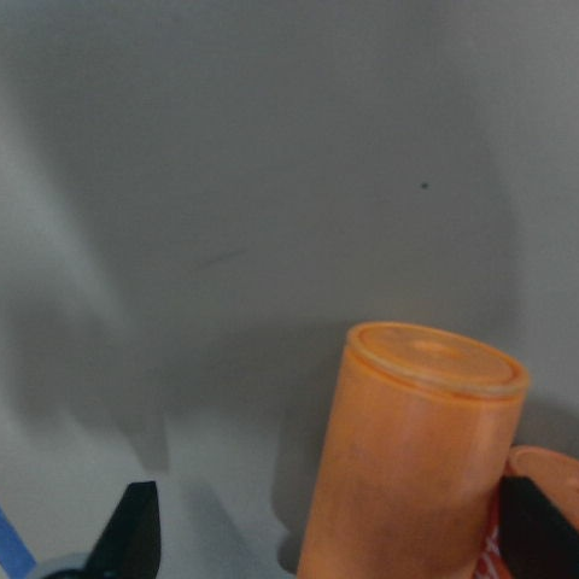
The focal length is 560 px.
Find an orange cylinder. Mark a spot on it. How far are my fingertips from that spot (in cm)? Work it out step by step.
Where the fingertips would meet: at (324, 491), depth ≈ 16.0 cm
Orange cylinder: at (426, 409), depth ≈ 12.9 cm
Ahead = object depth − fingertip depth = 12.9 − 16.0 = -3.1 cm
Right of the fingertips ≈ 2.1 cm
Down from the fingertips ≈ -3.1 cm
Distance = √(ahead² + right² + down²) = √((-3.1)² + 2.1² + (-3.1)²) = 4.9 cm
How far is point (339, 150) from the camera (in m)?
0.153
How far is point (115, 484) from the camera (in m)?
0.174
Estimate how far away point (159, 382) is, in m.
0.166
